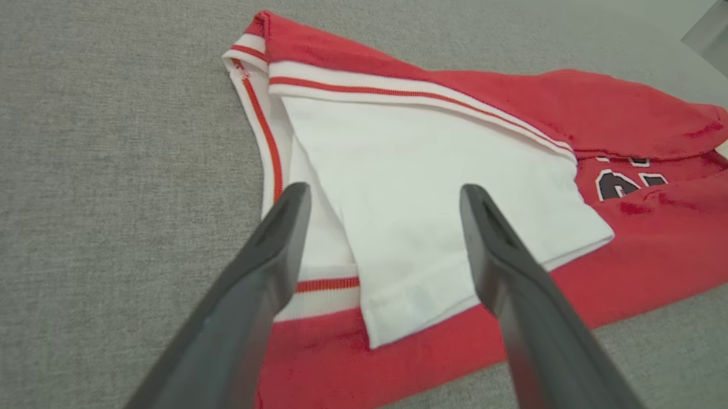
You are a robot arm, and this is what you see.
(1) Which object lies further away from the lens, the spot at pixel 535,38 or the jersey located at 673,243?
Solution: the spot at pixel 535,38
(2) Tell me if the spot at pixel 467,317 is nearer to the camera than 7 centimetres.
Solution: no
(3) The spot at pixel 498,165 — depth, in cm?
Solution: 20.4 centimetres
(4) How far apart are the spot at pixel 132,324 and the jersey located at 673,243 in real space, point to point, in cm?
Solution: 26.9 centimetres
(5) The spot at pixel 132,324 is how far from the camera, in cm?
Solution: 13.3 centimetres
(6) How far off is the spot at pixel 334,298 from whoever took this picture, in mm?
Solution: 144 millimetres
